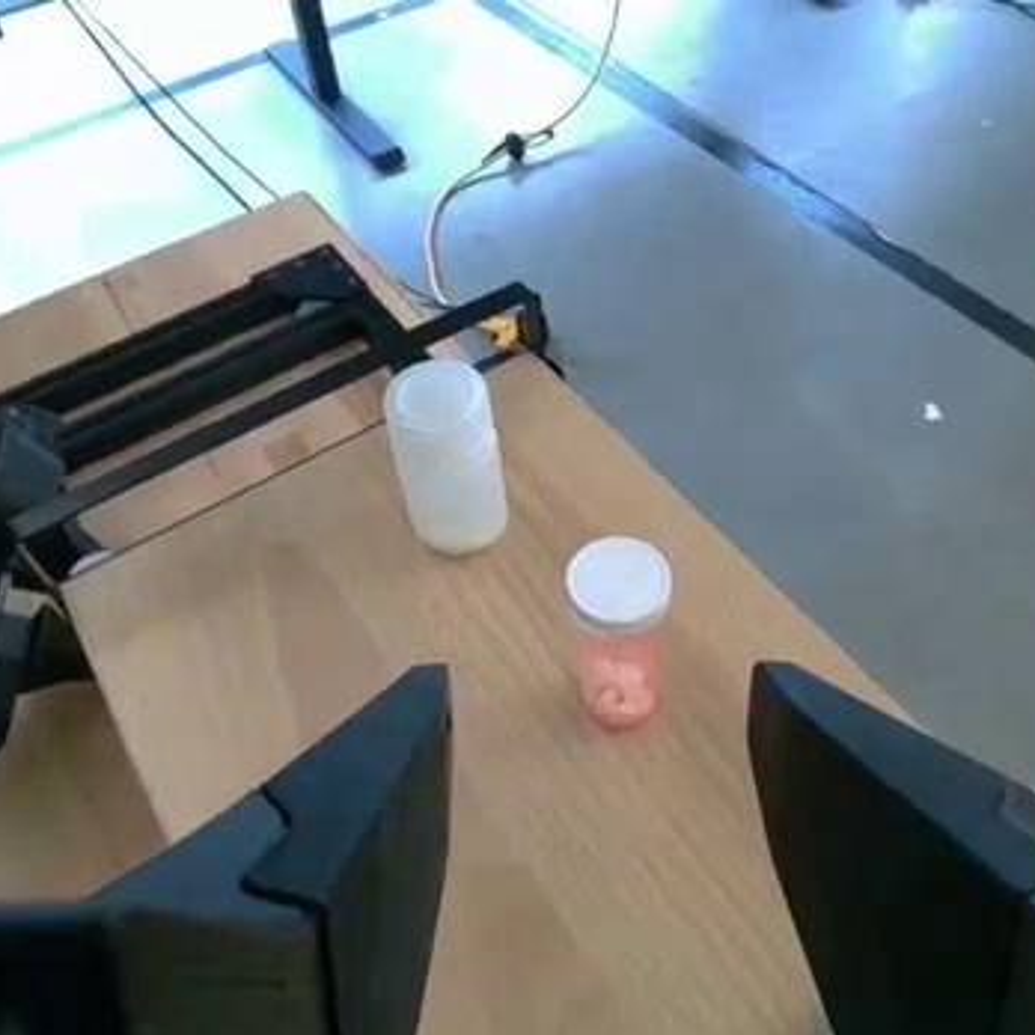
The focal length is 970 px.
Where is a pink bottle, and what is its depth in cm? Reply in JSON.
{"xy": [620, 569], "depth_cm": 24.4}
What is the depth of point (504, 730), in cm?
29.1
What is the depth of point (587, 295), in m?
1.962
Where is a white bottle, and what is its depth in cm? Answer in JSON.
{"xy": [441, 432], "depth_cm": 28.8}
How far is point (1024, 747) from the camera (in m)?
1.306
